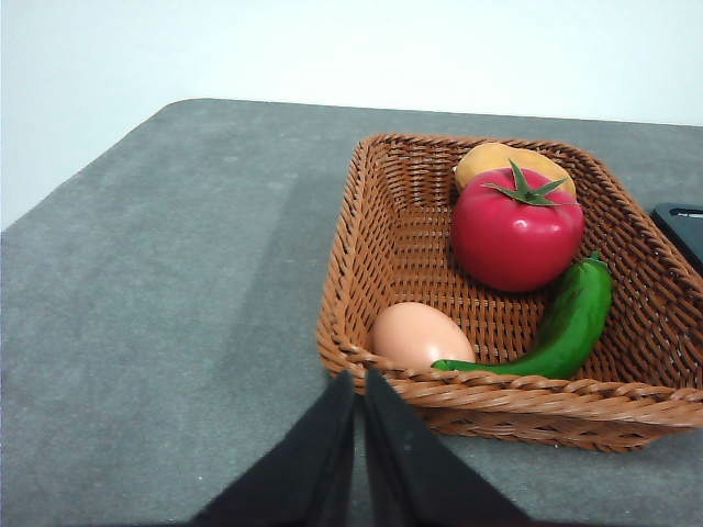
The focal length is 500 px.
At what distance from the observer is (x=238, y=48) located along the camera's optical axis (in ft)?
2.228

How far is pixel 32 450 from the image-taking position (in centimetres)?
24.0

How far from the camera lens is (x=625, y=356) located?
0.282 meters

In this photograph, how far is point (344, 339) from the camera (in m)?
0.218

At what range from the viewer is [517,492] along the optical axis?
9.07 inches

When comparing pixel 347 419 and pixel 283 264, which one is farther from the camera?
pixel 283 264

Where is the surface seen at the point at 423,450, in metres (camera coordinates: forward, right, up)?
(0.083, 0.011, -0.031)

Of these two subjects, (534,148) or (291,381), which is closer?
(291,381)

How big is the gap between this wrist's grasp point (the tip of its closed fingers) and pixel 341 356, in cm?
9.1

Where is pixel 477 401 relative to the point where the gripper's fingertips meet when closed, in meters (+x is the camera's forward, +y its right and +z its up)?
(0.079, 0.046, -0.026)

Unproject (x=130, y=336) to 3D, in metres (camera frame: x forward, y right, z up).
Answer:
(0.309, -0.141, -0.045)

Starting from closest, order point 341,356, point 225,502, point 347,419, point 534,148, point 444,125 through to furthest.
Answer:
1. point 225,502
2. point 347,419
3. point 341,356
4. point 534,148
5. point 444,125

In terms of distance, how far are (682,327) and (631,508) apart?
0.302ft

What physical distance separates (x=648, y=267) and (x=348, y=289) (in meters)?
0.178

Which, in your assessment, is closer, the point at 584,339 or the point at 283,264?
the point at 584,339

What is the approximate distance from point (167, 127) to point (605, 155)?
54.2 cm

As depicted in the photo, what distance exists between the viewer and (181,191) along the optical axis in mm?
480

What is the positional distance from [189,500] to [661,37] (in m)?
0.747

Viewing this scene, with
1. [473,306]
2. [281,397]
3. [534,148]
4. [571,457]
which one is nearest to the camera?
[571,457]

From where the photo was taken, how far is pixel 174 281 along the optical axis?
14.09 inches

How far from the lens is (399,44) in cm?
66.8

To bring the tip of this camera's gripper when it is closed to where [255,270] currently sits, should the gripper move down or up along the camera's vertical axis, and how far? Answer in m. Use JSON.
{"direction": "up", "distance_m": 0.025}

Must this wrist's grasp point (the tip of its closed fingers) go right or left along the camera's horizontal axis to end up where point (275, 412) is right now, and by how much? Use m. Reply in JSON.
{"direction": "left", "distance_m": 0.046}

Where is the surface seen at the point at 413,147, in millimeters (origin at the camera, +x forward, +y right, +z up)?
(432, 47, 101)

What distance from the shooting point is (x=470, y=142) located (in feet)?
1.404

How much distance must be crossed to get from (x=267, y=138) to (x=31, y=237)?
293 mm

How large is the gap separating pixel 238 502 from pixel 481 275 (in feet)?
0.903
